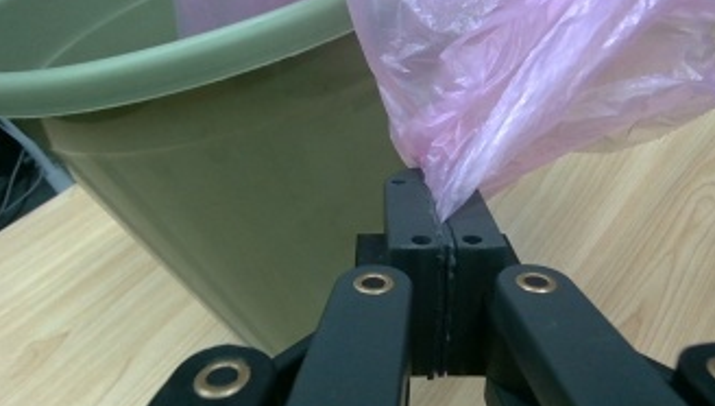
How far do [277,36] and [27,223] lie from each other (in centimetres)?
44.2

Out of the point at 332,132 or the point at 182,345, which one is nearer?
the point at 332,132

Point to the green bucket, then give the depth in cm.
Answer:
(199,147), 14.2 cm

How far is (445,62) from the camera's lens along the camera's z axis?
0.10 m

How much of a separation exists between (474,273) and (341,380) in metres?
0.04

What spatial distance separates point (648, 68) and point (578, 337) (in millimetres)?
68

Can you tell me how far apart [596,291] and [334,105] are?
199 mm

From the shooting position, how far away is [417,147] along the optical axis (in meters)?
0.10

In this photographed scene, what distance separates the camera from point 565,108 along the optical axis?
9.5 cm

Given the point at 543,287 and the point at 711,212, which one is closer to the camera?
the point at 543,287

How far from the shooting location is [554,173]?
0.33 metres

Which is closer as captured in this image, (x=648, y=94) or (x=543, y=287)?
(x=543, y=287)

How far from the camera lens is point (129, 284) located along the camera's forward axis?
0.35 m

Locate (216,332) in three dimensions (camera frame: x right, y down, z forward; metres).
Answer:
(-0.088, 0.081, 0.303)

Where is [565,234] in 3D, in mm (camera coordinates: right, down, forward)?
(133, 20, 293)

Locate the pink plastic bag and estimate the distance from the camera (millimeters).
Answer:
(580, 62), 94 millimeters

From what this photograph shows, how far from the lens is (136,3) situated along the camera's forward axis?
0.27 meters

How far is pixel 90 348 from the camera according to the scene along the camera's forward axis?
0.32 meters

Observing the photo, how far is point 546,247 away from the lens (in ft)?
0.95
